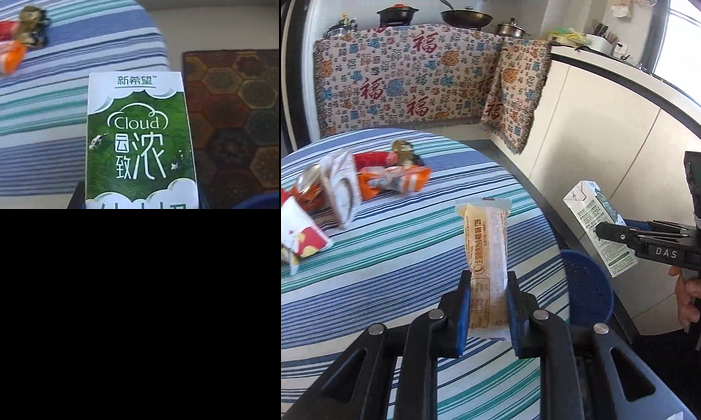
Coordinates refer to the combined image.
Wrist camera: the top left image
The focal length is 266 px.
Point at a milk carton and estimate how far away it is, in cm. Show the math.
Position in the image: (145, 203)
Endpoints: (85, 200), (198, 196)
Span in the image = √((198 - 85)² + (200 - 196)²) = 113 px
Real span ≈ 4.8 cm
Depth = focal length × real span / span in the image = 266 × 4.8 / 113 = 11.3 cm
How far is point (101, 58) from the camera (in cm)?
29.3
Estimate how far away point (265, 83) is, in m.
0.81
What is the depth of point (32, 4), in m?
0.45
